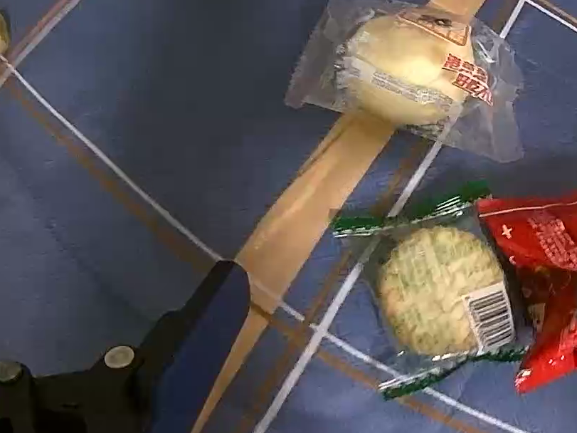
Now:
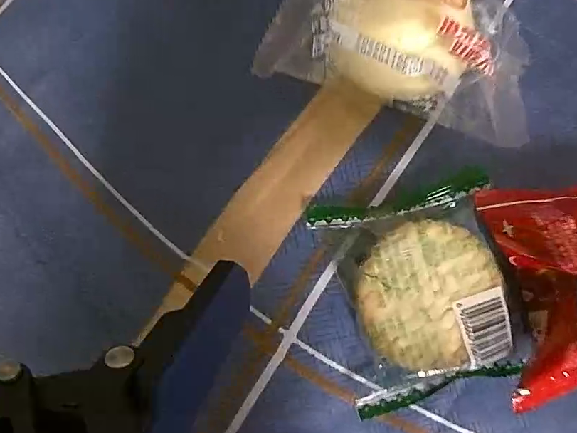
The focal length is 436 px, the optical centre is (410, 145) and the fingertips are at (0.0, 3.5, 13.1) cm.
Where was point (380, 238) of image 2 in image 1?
[399, 242]
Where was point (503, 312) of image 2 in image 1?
[505, 304]
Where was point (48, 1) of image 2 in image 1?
[84, 35]
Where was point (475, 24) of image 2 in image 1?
[474, 58]
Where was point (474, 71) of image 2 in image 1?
[474, 99]
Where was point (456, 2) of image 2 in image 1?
[458, 39]
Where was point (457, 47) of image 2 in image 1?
[460, 78]
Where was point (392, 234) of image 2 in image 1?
[408, 239]
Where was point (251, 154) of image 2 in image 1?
[281, 173]
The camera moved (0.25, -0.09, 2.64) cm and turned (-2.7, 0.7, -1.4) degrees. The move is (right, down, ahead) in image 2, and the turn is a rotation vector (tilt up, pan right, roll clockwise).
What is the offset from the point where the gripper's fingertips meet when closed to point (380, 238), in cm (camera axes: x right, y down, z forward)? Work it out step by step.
In image 1: (399, 242)
Lens distortion: small
Corrected for the turn = (399, 242) rotated by (2.7, -0.7, 1.4) degrees = (392, 220)
Parallax in y = 220 - 238 = -18 px
Pixels from centre = 220 - 145 = 75 px
Depth = (focal length * move down - pixels from centre * move ahead) / parallax = (436 * (-0.09) - 75 * 2.64) / (-18) = (-39.24 - 198) / (-18) = -237.24 / (-18) = 13.2 cm
Right of the camera = (x - centre x) * depth / focal length = (380 - 410) * 13.2 / 436 = -0.9 cm
Down from the camera = (y - centre y) * depth / focal length = (238 - 145) * 13.2 / 436 = 2.8 cm
From the fingertips = (right, down, depth) - fingertips = (-0.9, 2.8, 13.2) - (0.0, 3.5, 13.1) = (-0.9, -0.7, 0.1) cm
Between the fingers? yes
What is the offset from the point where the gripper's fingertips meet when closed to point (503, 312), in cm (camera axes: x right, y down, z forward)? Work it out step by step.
In image 1: (505, 304)
Lens distortion: significant, but it mostly cancels in the depth
Corrected for the turn = (505, 304) rotated by (2.7, -0.7, 1.4) degrees = (494, 283)
Parallax in y = 283 - 312 = -29 px
Pixels from centre = 283 - 145 = 138 px
Depth = (focal length * move down - pixels from centre * move ahead) / parallax = (436 * (-0.09) - 138 * 2.64) / (-29) = (-39.24 - 364.32) / (-29) = -403.56 / (-29) = 13.9 cm
Right of the camera ~ 3.2 cm
Down from the camera ~ 5.7 cm
From the fingertips = (right, down, depth) - fingertips = (3.2, 5.7, 13.9) - (0.0, 3.5, 13.1) = (3.2, 2.2, 0.8) cm
Between the fingers? no
